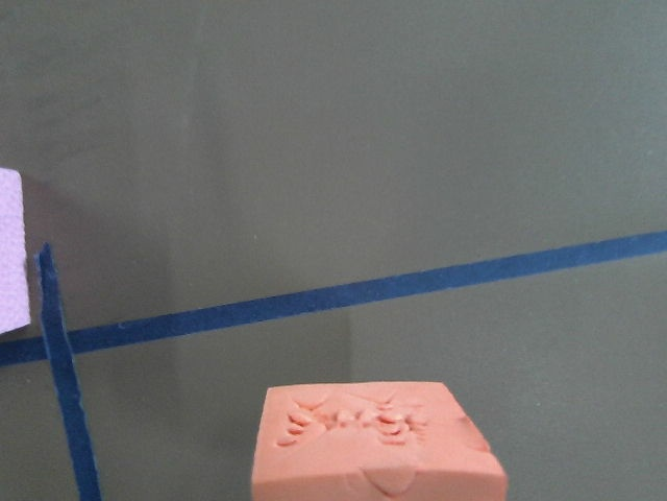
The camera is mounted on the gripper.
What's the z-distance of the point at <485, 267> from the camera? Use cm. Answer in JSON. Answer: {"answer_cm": 21.6}
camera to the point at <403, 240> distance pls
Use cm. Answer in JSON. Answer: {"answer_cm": 21.1}
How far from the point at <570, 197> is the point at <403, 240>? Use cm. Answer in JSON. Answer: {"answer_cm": 7.9}
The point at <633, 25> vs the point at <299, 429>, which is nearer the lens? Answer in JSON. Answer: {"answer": "point at <299, 429>"}
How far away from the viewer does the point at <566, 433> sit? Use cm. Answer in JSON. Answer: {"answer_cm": 22.5}
